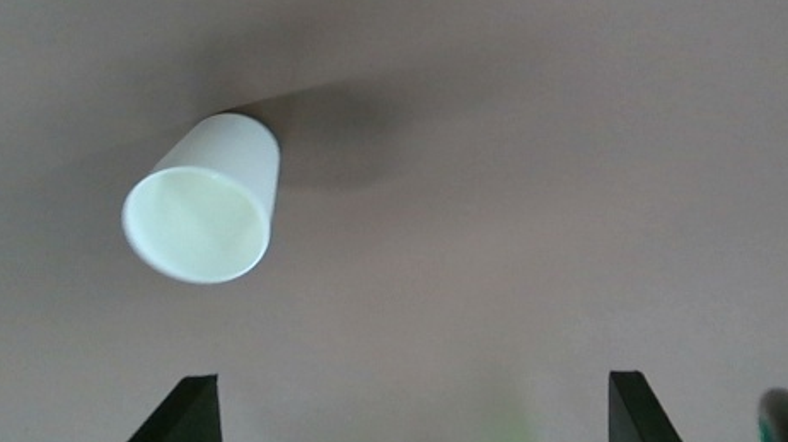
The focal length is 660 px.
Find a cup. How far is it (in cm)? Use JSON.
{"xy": [198, 215], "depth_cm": 39.9}
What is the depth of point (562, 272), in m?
0.480
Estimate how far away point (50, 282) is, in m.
0.474
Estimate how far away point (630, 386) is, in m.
0.137
